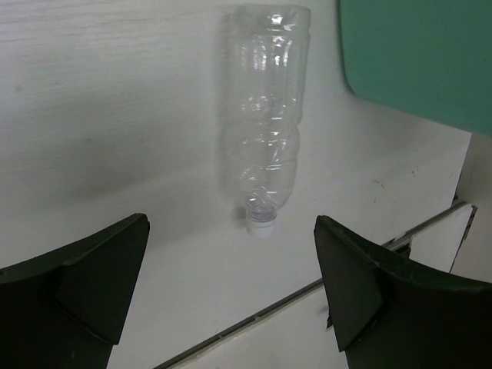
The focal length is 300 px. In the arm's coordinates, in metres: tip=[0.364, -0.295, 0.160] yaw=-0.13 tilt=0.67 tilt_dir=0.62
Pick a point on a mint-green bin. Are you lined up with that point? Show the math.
Mint-green bin: at (417, 55)
Where the gripper would land, going straight down: (151, 144)
Gap right in the image ≈ 0.185 m
Gap up in the image ≈ 0.072 m
Image right, in the arm's axes = (cos(yaw), sin(yaw)) = (cos(-0.13), sin(-0.13)) = (0.992, -0.130)
Image up, in the arm's axes = (-sin(yaw), cos(yaw)) = (0.130, 0.992)
Move = gap right * image right + gap up * image up = 0.185 * (0.992, -0.130) + 0.072 * (0.130, 0.992) = (0.193, 0.047) m
Target = tip + move = (0.364, -0.295) + (0.193, 0.047) = (0.557, -0.248) m
Distance to move = sqrt(0.193^2 + 0.047^2) = 0.199 m
Lined up (within 0.02 m)? 0.199 >= 0.02, so no
